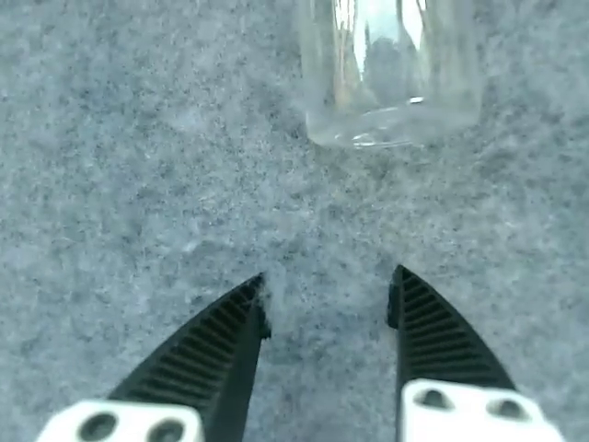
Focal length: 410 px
> Please tell me the depth of the spot at pixel column 196, row 380 as seen from the camera. Measure in centimetres.
8.9
> What's the range from the camera to the spot at pixel column 38, row 182 (centimetres)?
15.9
> Could you tell me how far apart the spot at pixel column 222, row 56 and the spot at pixel column 253, row 238 really are (centimetres)?
6.2
> Please identify which of the spot at pixel column 72, row 130 and the spot at pixel column 525, row 52 is nearest the camera.
spot at pixel column 525, row 52
> Estimate depth: the spot at pixel column 386, row 277. Measure in centimetres.
12.8
> Next, the distance between the spot at pixel column 72, row 130 and the spot at pixel column 525, row 52. Measure in centimetres.
15.3
> What is the depth value of the spot at pixel column 253, row 238 (centimetres)?
13.8
